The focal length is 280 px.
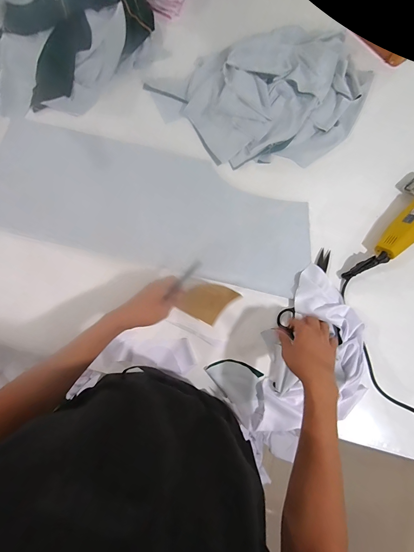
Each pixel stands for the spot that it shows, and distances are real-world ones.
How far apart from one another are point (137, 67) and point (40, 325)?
2.245ft

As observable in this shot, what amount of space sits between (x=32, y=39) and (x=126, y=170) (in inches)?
14.96

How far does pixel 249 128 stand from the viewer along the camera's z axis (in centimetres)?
66.9

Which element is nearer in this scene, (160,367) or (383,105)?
(160,367)

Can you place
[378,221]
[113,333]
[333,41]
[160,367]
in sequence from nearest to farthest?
[113,333]
[160,367]
[378,221]
[333,41]

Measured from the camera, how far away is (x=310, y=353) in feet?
1.503

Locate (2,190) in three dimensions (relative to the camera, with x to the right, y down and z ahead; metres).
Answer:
(-0.464, -0.194, 0.636)

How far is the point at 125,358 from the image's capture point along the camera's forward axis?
572 millimetres

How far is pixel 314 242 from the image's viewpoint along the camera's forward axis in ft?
2.141

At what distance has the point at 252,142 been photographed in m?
0.677

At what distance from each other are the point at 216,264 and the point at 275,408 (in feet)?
1.067

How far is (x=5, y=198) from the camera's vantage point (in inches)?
24.91

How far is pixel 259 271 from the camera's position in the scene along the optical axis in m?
0.640

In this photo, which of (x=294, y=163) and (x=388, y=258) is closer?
(x=388, y=258)

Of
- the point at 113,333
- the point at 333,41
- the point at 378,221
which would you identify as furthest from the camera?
the point at 333,41

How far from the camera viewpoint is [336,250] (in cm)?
65.0

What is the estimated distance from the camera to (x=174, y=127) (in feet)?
2.337

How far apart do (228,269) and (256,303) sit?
0.104m

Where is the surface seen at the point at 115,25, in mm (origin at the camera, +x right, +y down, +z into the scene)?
(-226, -619, 691)

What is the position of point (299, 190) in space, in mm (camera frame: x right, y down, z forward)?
(227, -210, 684)

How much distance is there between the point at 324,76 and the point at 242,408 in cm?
79.6

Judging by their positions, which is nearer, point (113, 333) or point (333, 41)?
point (113, 333)

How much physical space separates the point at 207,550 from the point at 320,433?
202 mm
